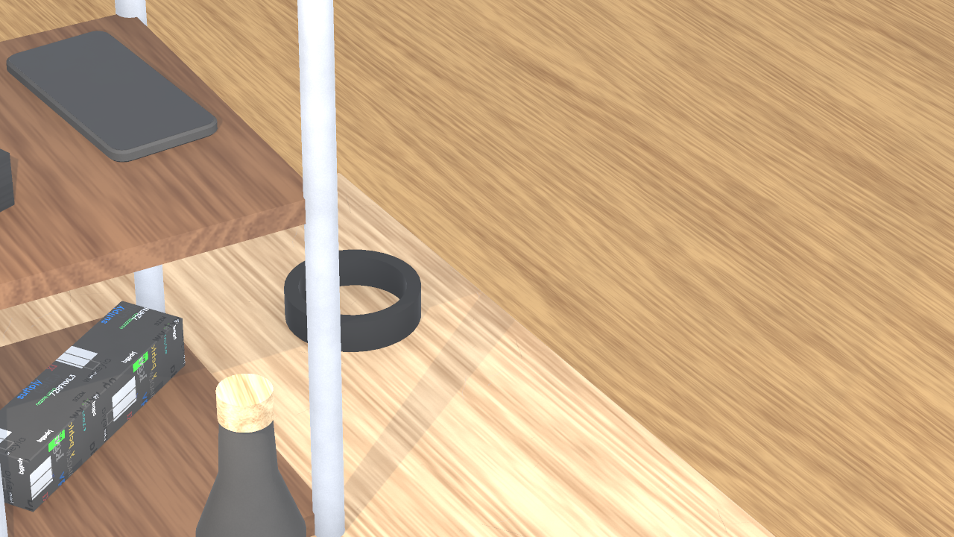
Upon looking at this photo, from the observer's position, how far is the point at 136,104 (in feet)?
5.320

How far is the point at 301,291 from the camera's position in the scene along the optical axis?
188.9 cm

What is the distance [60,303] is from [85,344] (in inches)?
5.96

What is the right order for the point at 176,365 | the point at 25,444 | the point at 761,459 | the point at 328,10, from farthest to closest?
the point at 761,459 → the point at 176,365 → the point at 25,444 → the point at 328,10

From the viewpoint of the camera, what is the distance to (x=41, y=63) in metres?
1.666

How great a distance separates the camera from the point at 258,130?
3464mm

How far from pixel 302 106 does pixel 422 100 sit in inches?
80.03

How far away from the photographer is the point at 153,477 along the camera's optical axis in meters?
1.695

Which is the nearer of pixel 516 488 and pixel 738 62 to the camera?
pixel 516 488

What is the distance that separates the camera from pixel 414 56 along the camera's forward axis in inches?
143.49

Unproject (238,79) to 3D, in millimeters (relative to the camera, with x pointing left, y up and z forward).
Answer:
(320, 253, 3584)

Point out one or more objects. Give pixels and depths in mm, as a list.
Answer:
- box (85, 400): 1698 mm

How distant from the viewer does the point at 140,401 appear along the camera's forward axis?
1755 mm

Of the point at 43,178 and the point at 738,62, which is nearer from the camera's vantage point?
the point at 43,178

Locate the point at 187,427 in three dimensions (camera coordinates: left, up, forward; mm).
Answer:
(189, -104, 1741)

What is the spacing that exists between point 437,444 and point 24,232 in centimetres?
36.3

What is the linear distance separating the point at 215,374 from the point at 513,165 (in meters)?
1.601

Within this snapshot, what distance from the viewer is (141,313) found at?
178.4 cm
